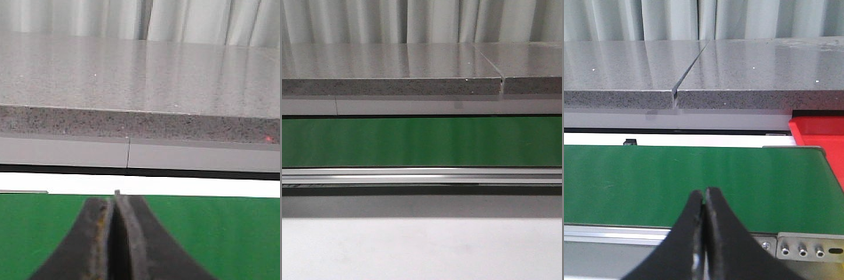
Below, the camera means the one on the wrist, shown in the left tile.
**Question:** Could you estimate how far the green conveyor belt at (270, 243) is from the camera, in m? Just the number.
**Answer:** 0.36

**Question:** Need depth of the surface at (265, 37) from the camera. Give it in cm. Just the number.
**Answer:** 121

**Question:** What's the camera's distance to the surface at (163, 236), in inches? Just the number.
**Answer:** 4

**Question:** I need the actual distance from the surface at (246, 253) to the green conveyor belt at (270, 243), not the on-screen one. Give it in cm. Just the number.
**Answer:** 3

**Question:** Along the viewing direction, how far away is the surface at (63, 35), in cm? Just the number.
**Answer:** 112

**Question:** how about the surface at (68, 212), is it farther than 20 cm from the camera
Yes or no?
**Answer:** Yes

